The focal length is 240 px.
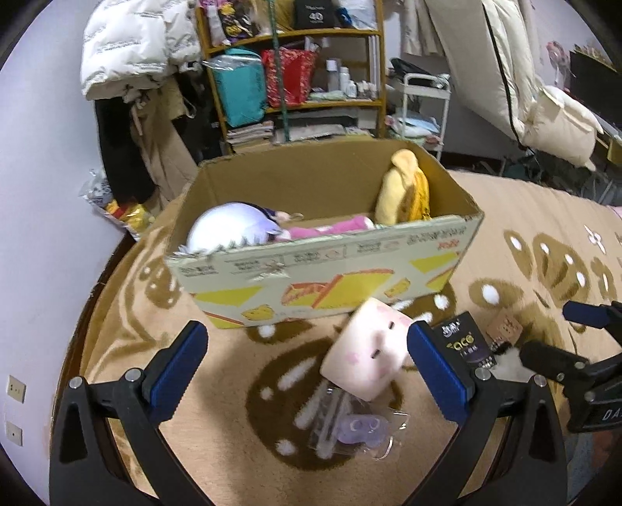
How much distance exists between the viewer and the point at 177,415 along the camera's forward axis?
6.49 inches

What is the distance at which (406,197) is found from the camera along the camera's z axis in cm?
21.6

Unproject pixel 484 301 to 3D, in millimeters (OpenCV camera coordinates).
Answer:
(204, 54, 216)

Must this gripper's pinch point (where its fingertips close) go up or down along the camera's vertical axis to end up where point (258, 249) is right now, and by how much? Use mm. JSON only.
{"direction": "up", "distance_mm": 37}

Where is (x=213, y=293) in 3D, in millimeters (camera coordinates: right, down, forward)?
(-71, 30, 170)

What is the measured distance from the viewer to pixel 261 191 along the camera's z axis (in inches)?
10.61

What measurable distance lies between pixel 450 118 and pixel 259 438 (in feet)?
5.071

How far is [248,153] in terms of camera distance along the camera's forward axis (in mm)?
233

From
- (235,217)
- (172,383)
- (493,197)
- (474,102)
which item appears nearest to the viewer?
(172,383)

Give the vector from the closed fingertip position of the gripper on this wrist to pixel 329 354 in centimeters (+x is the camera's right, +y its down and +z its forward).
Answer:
(1.6, 3.9, 3.5)

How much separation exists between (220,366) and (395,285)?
0.582 ft

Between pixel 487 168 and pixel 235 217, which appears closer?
pixel 235 217

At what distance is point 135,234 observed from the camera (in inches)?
35.32

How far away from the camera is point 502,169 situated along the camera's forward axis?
33.48 inches

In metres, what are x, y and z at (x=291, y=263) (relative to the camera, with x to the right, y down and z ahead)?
(-0.010, 0.006, 0.155)

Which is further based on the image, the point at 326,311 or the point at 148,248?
the point at 148,248

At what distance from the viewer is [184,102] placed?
774 mm

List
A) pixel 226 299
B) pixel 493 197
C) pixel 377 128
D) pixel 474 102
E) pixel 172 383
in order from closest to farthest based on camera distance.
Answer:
pixel 172 383, pixel 226 299, pixel 493 197, pixel 474 102, pixel 377 128

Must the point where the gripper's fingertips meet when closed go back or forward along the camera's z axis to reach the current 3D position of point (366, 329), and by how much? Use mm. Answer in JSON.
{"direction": "forward", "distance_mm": 34}

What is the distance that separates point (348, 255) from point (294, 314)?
0.085m

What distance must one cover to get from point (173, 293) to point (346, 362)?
0.230 m

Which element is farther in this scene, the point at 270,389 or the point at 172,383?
the point at 270,389

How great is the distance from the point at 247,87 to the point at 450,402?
973 millimetres

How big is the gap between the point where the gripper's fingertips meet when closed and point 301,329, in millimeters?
95

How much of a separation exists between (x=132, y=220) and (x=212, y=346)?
3.076ft

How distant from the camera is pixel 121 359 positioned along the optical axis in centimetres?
20.9

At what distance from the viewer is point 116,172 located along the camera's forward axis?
653mm
